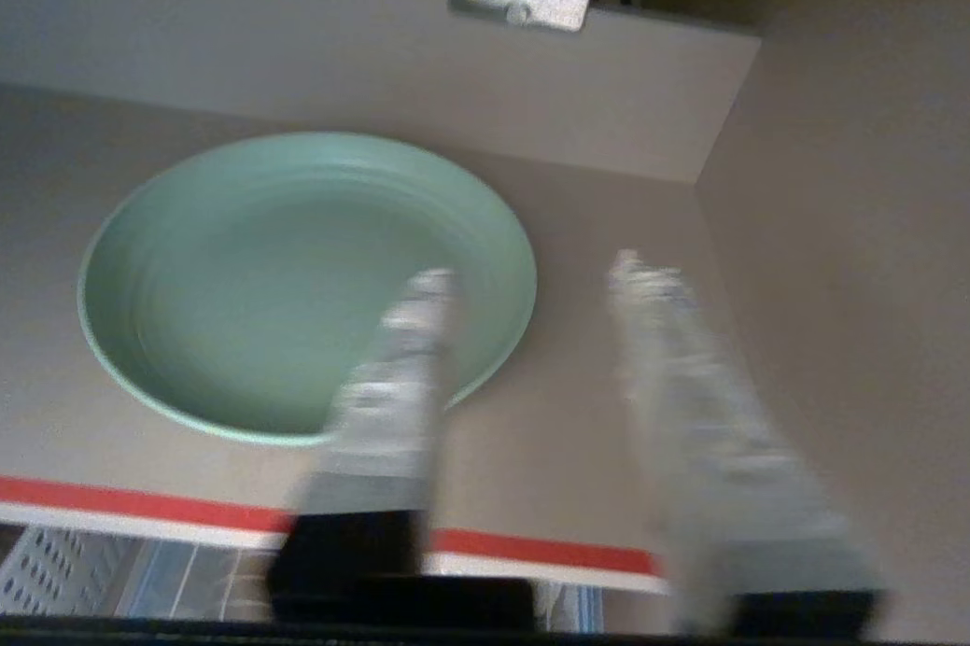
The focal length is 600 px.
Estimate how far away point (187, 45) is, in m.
0.37
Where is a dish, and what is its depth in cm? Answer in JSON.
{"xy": [302, 272], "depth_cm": 30.5}
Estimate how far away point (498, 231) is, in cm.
32.5
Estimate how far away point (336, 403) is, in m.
0.26
